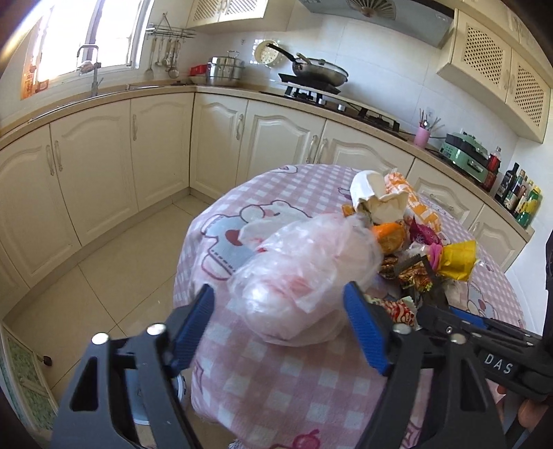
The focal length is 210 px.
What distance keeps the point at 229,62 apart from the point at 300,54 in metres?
0.686

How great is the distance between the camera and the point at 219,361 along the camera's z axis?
103 millimetres

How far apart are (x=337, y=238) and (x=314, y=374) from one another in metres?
0.091

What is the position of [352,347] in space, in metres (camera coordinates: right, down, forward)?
(0.051, 0.080, 0.123)

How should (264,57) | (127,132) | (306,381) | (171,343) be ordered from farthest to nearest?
(264,57)
(127,132)
(306,381)
(171,343)

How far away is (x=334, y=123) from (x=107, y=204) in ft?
3.836

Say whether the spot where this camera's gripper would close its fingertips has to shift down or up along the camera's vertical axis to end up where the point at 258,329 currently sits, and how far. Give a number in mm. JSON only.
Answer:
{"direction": "down", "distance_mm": 24}

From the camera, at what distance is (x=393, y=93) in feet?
3.235

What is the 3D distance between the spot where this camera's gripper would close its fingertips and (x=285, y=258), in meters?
0.018

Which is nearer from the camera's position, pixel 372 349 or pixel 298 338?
pixel 372 349

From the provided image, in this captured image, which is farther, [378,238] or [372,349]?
[378,238]

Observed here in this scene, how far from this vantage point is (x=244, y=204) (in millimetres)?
229

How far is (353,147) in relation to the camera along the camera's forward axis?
0.805 m

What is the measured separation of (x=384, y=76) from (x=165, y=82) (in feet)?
5.254

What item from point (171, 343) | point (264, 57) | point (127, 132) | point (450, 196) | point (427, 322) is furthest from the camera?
point (264, 57)

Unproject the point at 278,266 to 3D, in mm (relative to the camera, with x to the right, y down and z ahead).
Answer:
(0, 22, 129)

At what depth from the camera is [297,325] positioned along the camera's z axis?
112 millimetres

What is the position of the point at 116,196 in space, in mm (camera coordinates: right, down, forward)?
(-860, -179, 884)

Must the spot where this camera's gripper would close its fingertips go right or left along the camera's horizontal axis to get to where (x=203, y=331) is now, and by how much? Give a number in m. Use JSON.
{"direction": "left", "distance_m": 0.037}

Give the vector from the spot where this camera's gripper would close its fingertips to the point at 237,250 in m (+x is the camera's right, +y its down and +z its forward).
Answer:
(-0.034, -0.018, 0.043)

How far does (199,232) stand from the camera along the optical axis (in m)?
0.205

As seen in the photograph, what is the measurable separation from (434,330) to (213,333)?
159mm

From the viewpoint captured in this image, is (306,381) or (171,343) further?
(306,381)

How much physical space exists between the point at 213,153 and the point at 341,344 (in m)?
1.251

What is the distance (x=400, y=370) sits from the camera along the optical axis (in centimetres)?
5.0

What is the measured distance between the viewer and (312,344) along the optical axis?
12.1cm

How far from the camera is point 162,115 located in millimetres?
907
